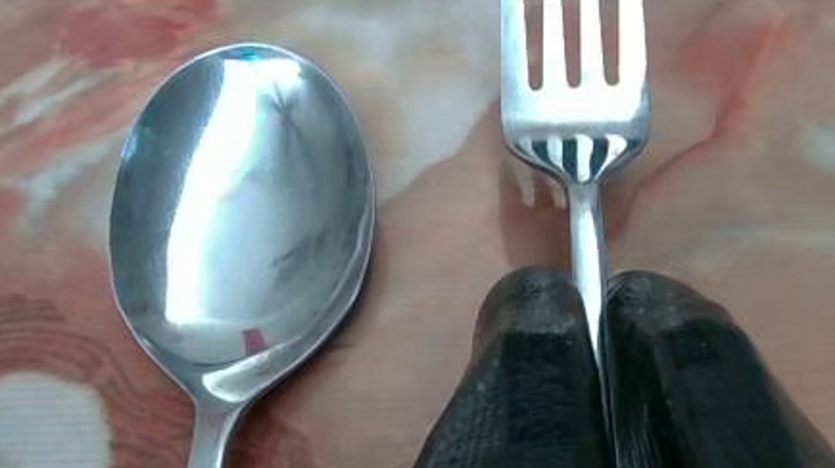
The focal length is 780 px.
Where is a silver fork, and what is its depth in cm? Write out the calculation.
Location: (578, 131)
Edges: (503, 124), (647, 124)
Span in the image = 647 − 503 = 144 px
True span ≈ 2.6 cm
Depth = focal length × true span / span in the image = 780 × 2.6 / 144 = 14.1 cm
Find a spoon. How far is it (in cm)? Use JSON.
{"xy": [242, 202], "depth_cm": 11.3}
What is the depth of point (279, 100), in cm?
11.8
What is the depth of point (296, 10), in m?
0.168
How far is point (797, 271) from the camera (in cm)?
12.1
